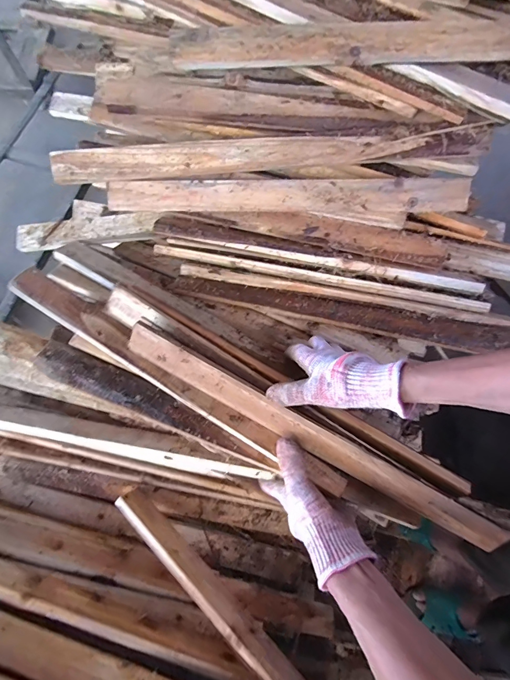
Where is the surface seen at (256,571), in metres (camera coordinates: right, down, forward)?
(0.003, 0.340, 0.534)

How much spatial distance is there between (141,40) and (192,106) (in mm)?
116

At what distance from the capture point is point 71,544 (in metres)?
0.501

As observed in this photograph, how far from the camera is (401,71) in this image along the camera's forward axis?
46.5 centimetres

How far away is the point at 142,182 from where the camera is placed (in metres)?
0.518

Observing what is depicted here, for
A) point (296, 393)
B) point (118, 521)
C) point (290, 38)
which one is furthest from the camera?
point (118, 521)

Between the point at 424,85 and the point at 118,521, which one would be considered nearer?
the point at 424,85

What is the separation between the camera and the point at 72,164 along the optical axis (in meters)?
0.506

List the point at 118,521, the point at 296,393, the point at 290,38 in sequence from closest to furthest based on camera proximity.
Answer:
the point at 296,393 → the point at 290,38 → the point at 118,521

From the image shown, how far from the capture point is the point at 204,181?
0.514m

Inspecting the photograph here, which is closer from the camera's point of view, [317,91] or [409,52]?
[409,52]

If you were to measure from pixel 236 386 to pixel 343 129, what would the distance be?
1.246 feet

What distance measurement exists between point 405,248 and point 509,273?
174 mm

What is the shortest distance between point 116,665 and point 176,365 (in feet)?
1.125

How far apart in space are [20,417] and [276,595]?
17.24 inches

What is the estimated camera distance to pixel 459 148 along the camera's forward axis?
0.502 metres

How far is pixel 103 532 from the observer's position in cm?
52.7

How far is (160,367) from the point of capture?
45.6cm

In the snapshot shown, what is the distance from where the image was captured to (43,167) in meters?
1.737

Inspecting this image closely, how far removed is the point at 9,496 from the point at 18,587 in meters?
0.144

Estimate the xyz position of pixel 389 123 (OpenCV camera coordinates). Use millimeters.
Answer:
(184, -297, 498)

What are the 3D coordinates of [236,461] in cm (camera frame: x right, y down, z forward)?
(-2.4, 15.7, 46.8)
